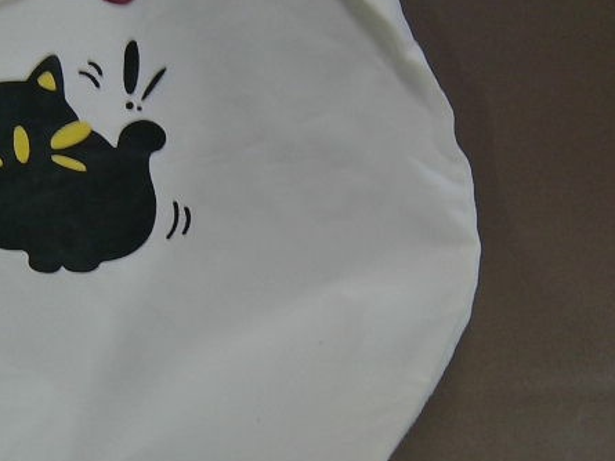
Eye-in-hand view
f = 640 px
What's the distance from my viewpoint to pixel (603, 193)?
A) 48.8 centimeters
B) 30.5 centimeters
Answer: B
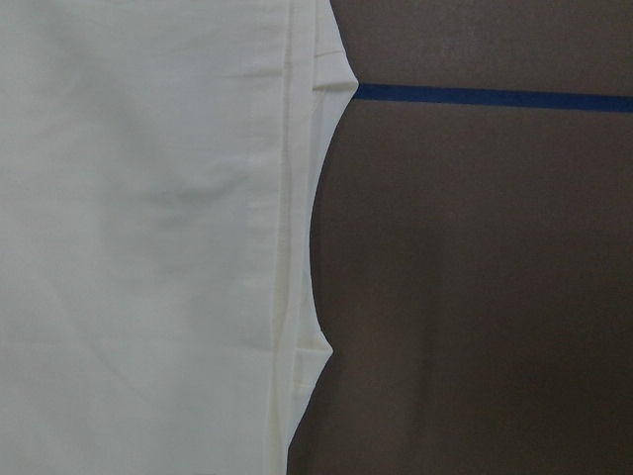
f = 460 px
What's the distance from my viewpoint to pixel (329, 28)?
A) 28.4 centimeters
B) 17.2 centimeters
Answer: A
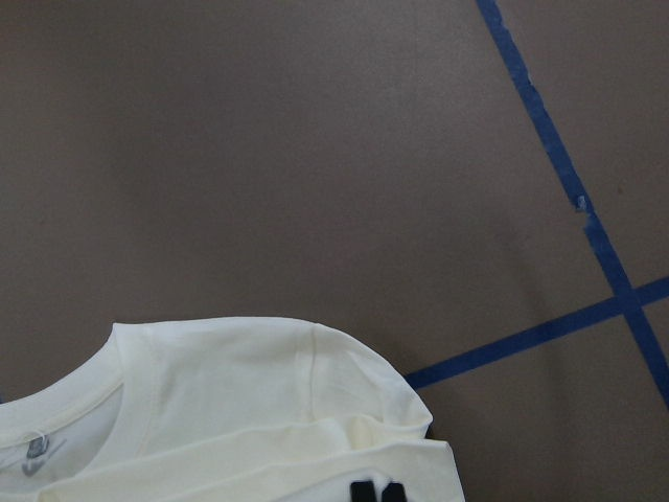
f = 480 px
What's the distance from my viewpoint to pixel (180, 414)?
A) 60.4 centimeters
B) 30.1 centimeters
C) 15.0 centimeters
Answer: B
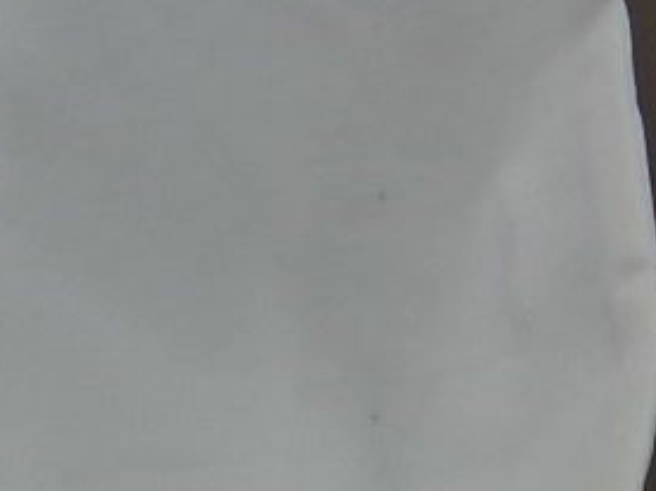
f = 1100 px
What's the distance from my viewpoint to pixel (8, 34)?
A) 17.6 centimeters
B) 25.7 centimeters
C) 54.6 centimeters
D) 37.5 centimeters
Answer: B
